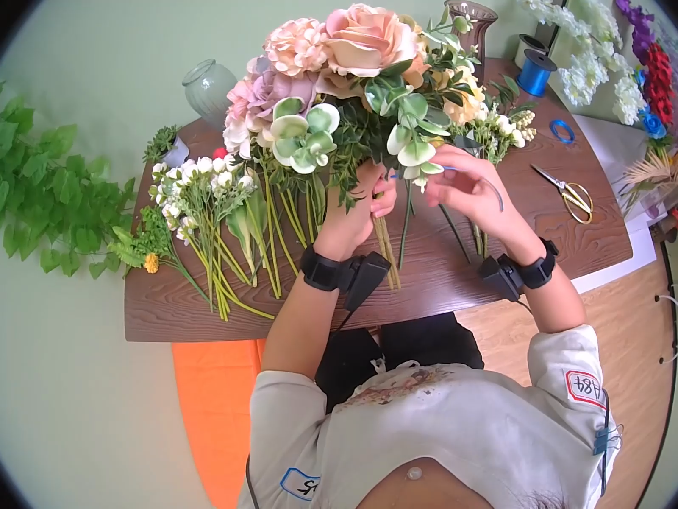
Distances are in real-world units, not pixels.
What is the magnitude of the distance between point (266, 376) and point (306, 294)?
0.383ft

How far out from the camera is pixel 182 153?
542 millimetres

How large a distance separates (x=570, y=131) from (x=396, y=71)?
0.575m

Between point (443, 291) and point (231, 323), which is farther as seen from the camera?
point (231, 323)

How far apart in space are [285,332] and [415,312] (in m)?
0.191

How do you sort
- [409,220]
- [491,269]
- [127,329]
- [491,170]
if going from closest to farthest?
[491,170]
[491,269]
[409,220]
[127,329]

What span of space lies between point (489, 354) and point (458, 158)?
3.601 ft

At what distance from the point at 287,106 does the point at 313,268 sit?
16.4 cm

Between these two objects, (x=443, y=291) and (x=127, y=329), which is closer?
(x=443, y=291)

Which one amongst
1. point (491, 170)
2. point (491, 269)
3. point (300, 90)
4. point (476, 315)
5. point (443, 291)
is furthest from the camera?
point (476, 315)

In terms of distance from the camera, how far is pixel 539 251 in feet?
0.717

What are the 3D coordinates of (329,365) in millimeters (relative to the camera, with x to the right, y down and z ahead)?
(-29, 334, 739)

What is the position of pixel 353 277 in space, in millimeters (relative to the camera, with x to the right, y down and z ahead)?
(16, 25, 283)

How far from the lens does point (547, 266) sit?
0.218 m

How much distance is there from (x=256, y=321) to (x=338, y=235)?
0.792 ft

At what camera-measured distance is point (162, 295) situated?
0.469 m

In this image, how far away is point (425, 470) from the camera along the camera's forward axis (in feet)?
0.477

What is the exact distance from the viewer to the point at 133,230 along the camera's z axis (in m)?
0.535

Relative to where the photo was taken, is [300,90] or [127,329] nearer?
[300,90]

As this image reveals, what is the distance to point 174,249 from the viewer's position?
0.477 metres

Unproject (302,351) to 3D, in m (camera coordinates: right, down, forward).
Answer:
(-0.044, 0.114, 0.291)

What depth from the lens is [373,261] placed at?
0.275 meters

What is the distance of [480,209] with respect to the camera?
20.8 cm
